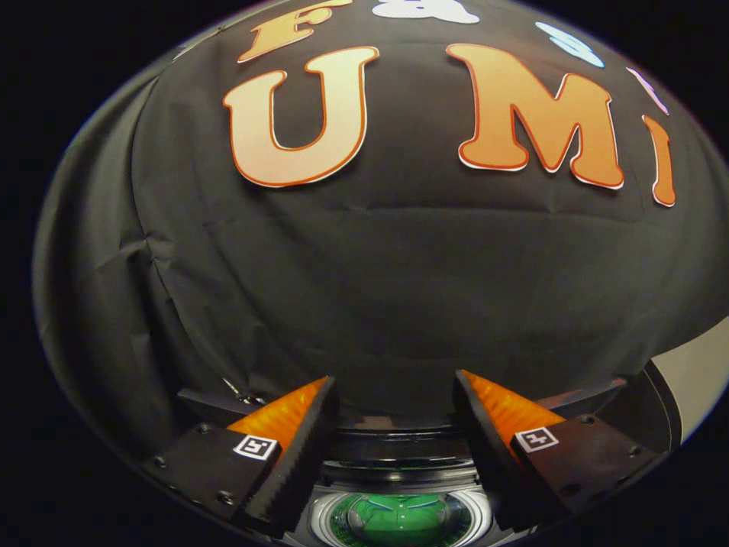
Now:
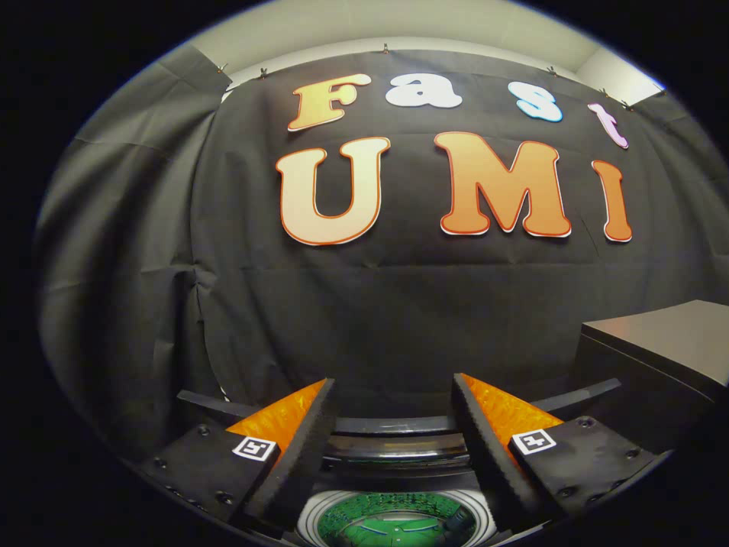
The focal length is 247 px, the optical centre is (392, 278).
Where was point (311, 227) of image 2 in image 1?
[272, 165]
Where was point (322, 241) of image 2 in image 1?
[288, 180]
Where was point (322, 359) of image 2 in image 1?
[311, 325]
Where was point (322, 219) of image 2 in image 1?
[286, 153]
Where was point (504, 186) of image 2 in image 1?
[549, 115]
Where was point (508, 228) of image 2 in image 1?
[551, 166]
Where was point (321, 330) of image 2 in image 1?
[303, 292]
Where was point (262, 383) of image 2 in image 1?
[251, 350]
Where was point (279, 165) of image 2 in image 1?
[226, 99]
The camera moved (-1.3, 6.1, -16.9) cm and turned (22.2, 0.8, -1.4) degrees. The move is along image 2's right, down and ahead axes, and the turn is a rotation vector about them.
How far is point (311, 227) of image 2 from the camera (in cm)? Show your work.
In image 1: (272, 165)
Lens distortion: too large to triangulate
Depth by eye ≈ 59.7 cm
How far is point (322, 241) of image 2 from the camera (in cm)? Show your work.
In image 1: (288, 180)
Lens distortion: too large to triangulate
Depth by eye ≈ 59.8 cm
